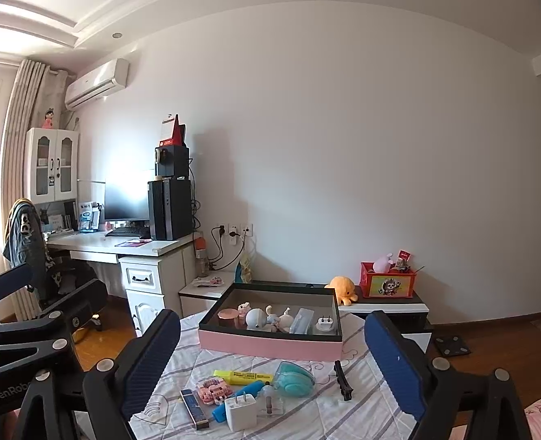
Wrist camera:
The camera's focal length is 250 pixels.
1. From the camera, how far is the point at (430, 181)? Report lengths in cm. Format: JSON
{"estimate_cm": 143.4}
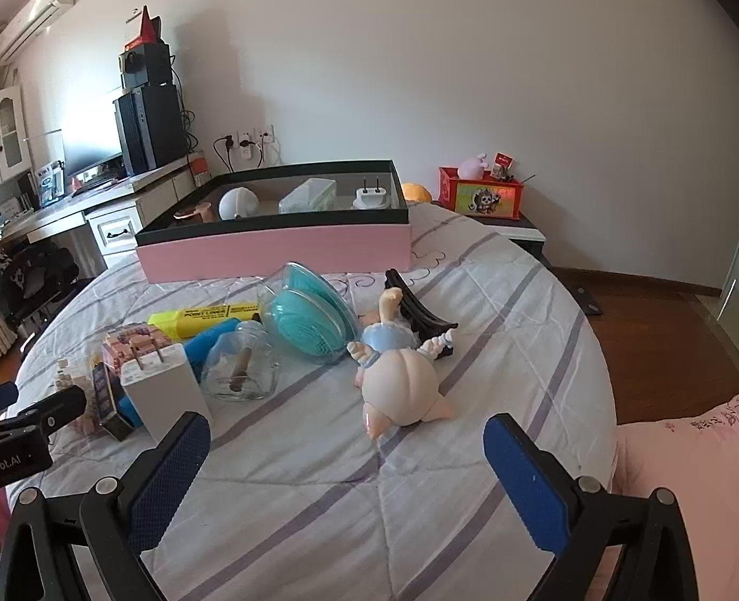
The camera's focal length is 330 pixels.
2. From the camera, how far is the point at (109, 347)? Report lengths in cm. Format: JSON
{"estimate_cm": 16.9}
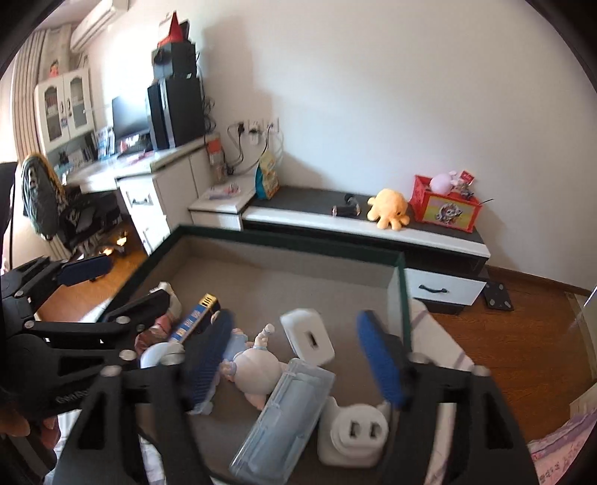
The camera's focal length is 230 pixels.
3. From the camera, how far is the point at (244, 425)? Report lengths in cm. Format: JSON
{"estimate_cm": 14.5}
